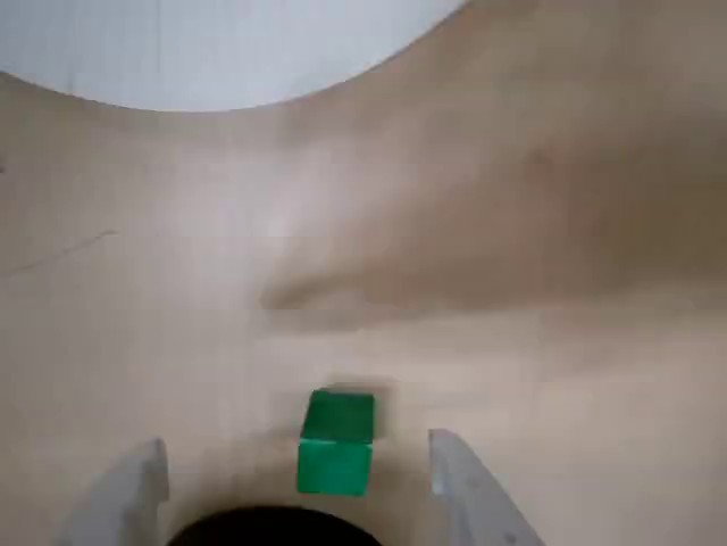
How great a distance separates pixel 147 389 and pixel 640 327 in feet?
0.531

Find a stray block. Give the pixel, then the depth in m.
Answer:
[336,440], 0.111 m

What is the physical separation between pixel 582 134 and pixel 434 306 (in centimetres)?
6.0

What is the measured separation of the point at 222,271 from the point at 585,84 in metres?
0.109

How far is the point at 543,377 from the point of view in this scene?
130 millimetres

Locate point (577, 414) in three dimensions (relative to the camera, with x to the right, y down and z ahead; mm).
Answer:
(83, 39, 134)

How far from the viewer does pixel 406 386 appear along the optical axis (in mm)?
134

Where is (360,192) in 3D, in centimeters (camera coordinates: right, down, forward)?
(0.8, -2.9, 10.8)

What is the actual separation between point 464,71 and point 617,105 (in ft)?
0.138

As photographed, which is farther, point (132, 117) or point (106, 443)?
point (106, 443)

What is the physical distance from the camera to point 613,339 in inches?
4.87

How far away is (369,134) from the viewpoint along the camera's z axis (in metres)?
0.102

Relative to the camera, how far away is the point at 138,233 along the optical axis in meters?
0.114

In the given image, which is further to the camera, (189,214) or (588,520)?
(588,520)

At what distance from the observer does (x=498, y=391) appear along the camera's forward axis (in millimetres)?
133

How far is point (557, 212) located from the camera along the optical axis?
11.2 centimetres

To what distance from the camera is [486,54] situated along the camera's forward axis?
0.312 ft
